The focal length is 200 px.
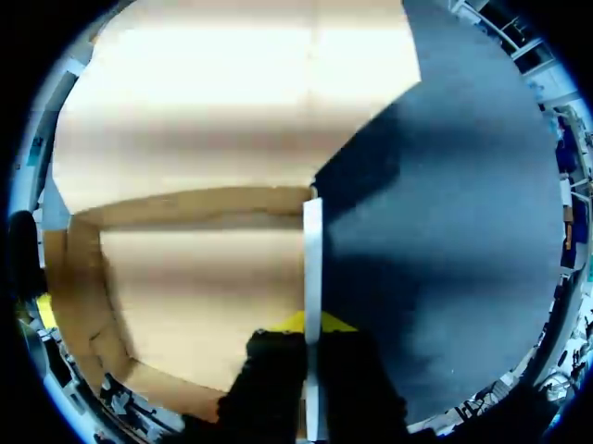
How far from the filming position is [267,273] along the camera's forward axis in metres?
0.101

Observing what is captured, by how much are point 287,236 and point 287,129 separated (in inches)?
2.34

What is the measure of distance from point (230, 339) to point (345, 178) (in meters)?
0.118

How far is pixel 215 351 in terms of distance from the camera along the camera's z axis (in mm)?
104

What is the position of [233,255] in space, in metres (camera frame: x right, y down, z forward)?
(-0.042, 0.010, 0.100)

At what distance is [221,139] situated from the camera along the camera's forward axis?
9.5 cm

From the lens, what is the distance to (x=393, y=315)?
0.105m

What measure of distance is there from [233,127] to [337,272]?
0.342 ft

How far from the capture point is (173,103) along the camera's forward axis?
0.091 m

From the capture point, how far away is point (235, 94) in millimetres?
93

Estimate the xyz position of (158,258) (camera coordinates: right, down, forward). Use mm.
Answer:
(-101, 14, 100)

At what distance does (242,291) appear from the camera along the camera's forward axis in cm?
10.2

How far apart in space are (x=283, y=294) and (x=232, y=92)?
132 mm

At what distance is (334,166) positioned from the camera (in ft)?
0.322

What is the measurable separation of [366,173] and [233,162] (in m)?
0.074

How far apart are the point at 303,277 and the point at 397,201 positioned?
6.7 cm

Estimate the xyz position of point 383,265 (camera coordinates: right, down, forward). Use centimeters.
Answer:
(4.1, 1.6, 10.3)

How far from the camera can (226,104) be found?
9.3 centimetres
